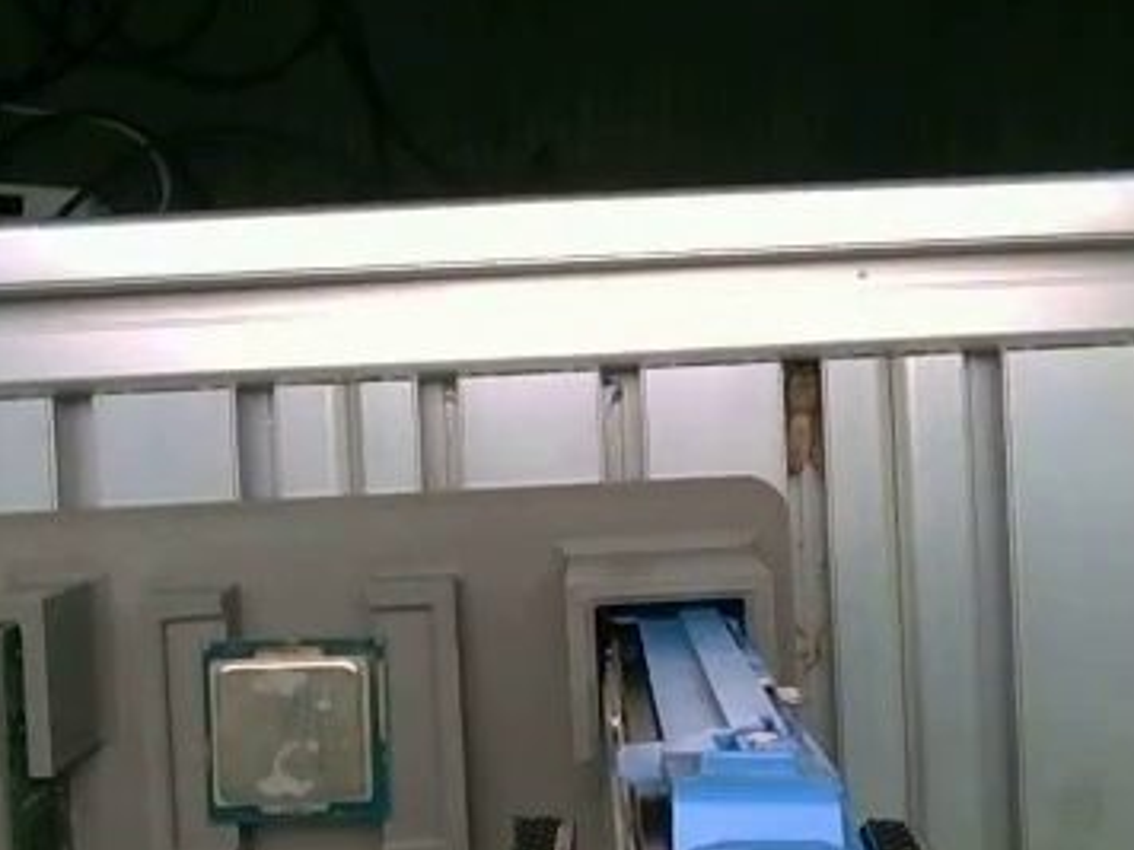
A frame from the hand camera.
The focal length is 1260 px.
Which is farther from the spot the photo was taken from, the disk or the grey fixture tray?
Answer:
grey fixture tray
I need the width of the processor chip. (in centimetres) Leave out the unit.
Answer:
3.6
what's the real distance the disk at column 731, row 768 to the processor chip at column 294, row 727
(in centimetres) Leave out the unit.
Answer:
14.5
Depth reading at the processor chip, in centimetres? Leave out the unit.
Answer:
25.2
